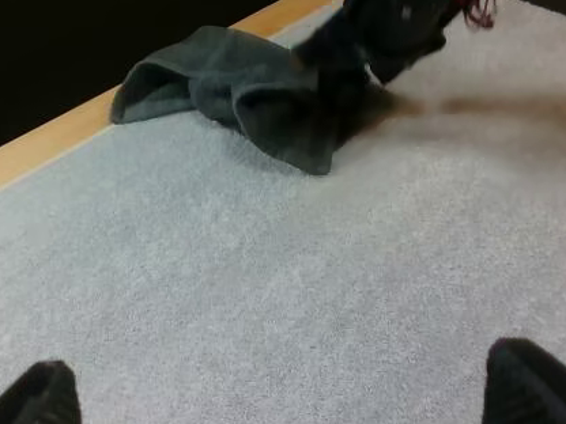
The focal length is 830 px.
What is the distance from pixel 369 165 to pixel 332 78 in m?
0.07

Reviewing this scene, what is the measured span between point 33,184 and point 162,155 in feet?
0.35

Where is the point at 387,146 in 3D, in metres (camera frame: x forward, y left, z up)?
(0.666, -0.083, 0.053)

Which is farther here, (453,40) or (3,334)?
(453,40)

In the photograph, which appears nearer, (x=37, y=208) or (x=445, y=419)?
(x=445, y=419)

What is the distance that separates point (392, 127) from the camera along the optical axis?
26.89 inches

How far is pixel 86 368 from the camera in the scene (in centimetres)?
53.1

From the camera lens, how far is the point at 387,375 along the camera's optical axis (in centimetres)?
50.7

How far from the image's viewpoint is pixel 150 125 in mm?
714

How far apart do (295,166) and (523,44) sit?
256 mm

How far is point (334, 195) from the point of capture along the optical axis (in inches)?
24.75

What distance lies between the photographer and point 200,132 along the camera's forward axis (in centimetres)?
69.9

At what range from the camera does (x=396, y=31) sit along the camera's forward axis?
1.829ft

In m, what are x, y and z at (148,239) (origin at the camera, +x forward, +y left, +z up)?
(0.612, 0.100, -0.021)

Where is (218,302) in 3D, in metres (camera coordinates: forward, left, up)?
(0.562, 0.044, -0.061)

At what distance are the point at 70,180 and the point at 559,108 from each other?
0.40 m

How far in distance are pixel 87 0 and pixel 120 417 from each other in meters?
0.76

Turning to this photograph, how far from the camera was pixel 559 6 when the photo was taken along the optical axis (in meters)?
0.80

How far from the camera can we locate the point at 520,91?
2.304 feet

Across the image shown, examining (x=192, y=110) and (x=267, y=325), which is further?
(x=192, y=110)

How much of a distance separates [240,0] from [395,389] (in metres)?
0.92
